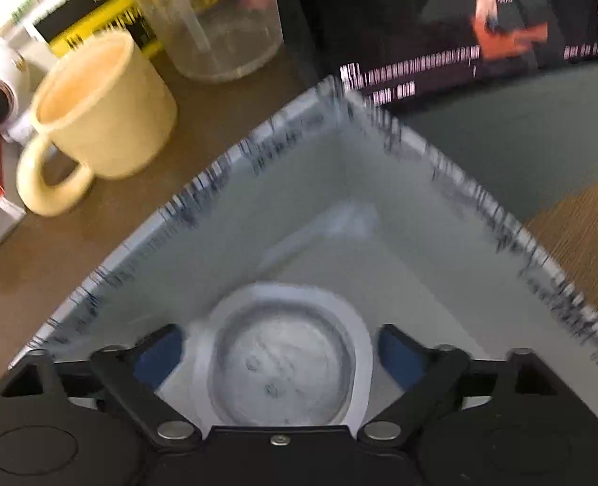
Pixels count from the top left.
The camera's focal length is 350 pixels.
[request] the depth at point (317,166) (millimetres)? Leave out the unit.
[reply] 129
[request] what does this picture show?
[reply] a black two-fingered gripper is reaching over a grey bin with a round, pale ring-shaped object in it, with a pale yellow mug on the brown table nearby.
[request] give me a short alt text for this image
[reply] gripper above a grey bin holding a round whitish object, beside a yellow mug.
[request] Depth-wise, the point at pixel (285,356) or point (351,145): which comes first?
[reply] point (351,145)
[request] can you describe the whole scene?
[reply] a grey bin with dark patterning along its rim sits on a brown tabletop, and a round object with a pale rim and grey middle lies inside it. a black gripper with blue inside its fingertips comes in from the bottom. around the bin there's a pale yellow mug, a clear container and a dark item with white print and an orange-red graphic.
